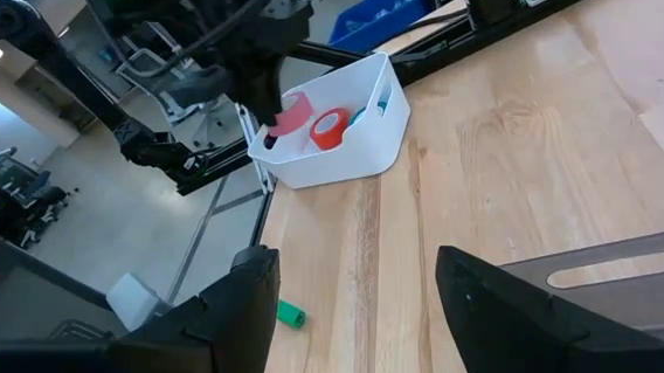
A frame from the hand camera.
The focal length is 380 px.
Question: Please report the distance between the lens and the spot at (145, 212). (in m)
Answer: The spot at (145, 212) sits about 3.182 meters away.

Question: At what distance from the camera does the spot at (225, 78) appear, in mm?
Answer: Around 355 millimeters.

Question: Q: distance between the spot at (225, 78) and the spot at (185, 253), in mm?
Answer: The distance is about 2289 millimeters.

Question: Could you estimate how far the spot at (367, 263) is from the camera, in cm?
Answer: Depth: 37.8 centimeters.

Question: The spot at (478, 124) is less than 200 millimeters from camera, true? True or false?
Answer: false

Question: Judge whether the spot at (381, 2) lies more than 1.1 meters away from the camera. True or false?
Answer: true

